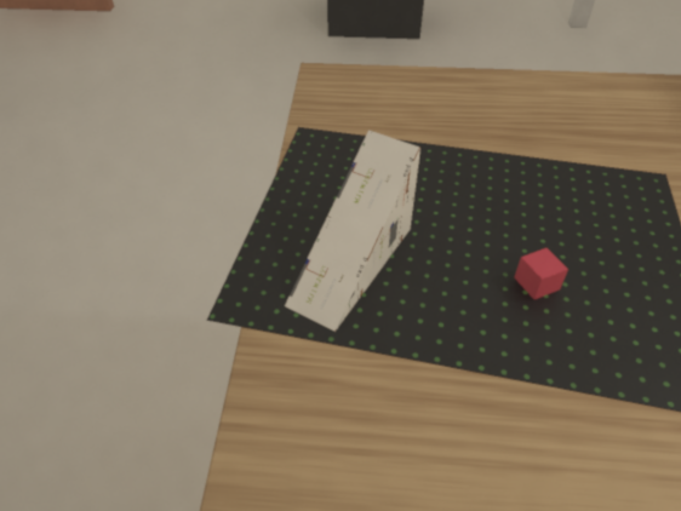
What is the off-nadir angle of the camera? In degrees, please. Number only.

43

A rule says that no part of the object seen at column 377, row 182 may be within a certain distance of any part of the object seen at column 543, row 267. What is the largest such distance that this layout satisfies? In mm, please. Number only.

113

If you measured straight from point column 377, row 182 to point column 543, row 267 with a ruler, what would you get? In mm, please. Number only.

166

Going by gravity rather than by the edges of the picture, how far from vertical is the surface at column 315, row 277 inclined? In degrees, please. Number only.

55

